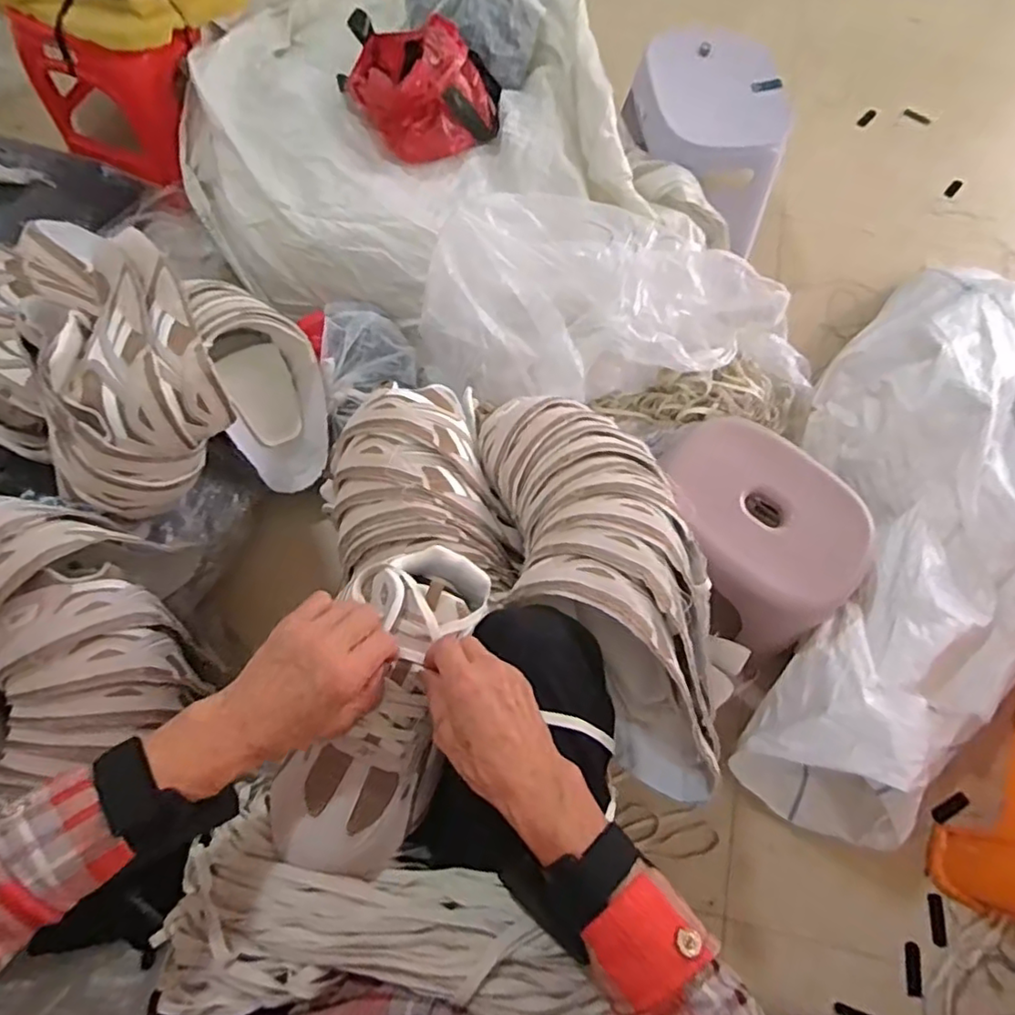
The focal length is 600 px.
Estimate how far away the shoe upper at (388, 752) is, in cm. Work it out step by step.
Opposite edges: (441, 546), (318, 871)
True size ≈ 26.7 cm
Size in the image = √((441 - 318)² + (871 - 546)²) = 347 px
Depth = focal length × true size / size in the image = 600 × 26.7 / 347 = 46.2 cm
